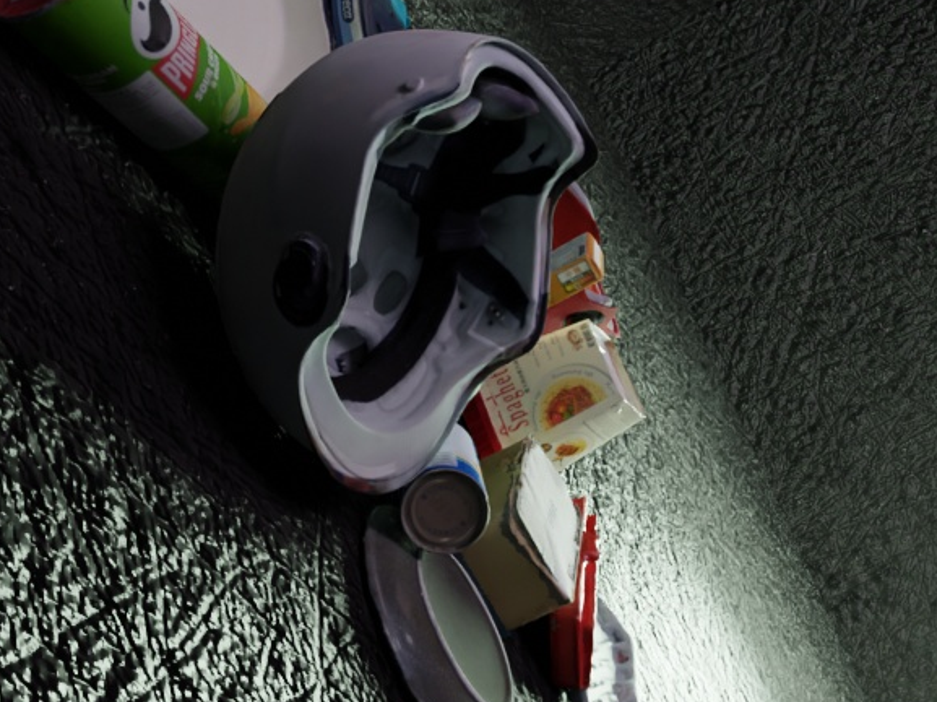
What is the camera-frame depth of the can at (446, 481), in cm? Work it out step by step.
Edge pixels: (454, 423), (454, 553)
Real size parallel to the image plane ~ 8.1 cm
Size in the image = 553 - 423 = 130 px
Focal length ~ 1490 px
Depth = focal length * real size / size in the image = 1490 * 8.1 / 130 = 92.8 cm
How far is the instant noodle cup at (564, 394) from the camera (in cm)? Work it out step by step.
Edge pixels: (477, 449), (621, 361)
Real size parallel to the image plane ~ 13.9 cm
Size in the image = sqrt((621 - 477)**2 + (449 - 361)**2) = 169 px
Depth = focal length * real size / size in the image = 1490 * 13.9 / 169 = 122.6 cm
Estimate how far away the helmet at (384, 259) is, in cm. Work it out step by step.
Edge pixels: (542, 63), (253, 391)
Real size parallel to the image plane ~ 24.8 cm
Size in the image = sqrt((542 - 253)**2 + (391 - 63)**2) = 437 px
Depth = focal length * real size / size in the image = 1490 * 24.8 / 437 = 84.6 cm
